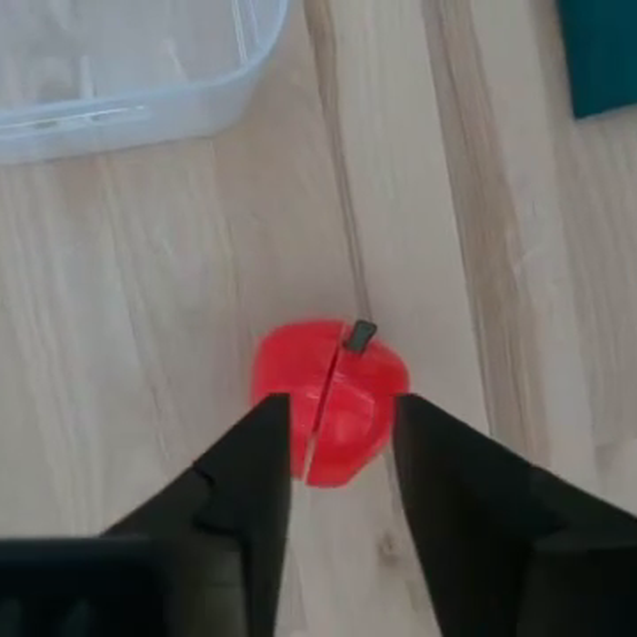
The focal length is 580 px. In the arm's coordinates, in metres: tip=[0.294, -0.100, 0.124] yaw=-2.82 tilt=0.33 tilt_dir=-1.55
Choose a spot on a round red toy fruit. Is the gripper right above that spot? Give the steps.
Round red toy fruit: pixel (331, 399)
Going straight down, the gripper lands at: (303, 374)
Gap right in the image ≈ 0.008 m
Gap up in the image ≈ -0.007 m
Image right, in the arm's axes = (cos(yaw), sin(yaw)) = (cos(-2.82), sin(-2.82)) = (-0.949, -0.316)
Image up, in the arm's axes = (-sin(yaw), cos(yaw)) = (0.316, -0.949)
Move = gap right · image right + gap up · image up = 0.008 · (-0.949, -0.316) + (-0.007) · (0.316, -0.949) = (-0.010, 0.004) m
Goal = tip + move = (0.294, -0.100) + (-0.010, 0.004) = (0.284, -0.096) m
Distance to move = √((-0.010)² + 0.004²) = 0.011 m
Lined up (within 0.02 m)? 0.011 < 0.02, so yes
